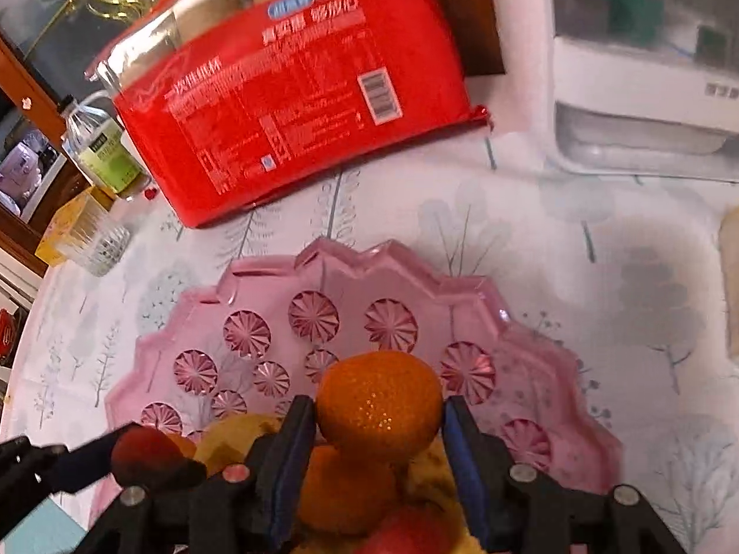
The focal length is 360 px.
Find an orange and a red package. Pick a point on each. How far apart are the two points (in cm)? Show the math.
Orange: pixel (378, 400), depth ~ 10.6 cm
Red package: pixel (329, 74), depth ~ 22.1 cm
Offset in the image plane ~ 20.3 cm
Depth offset = 22.1 - 10.6 = 11.5 cm
Distance = sqrt(offset in the image plane**2 + depth offset**2) = sqrt(20.3**2 + 11.5**2) = 23.3 cm
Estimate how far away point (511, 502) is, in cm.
7.0
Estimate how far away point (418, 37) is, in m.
0.210
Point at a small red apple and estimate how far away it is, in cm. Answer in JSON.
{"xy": [413, 539], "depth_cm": 10.1}
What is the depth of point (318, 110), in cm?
23.9
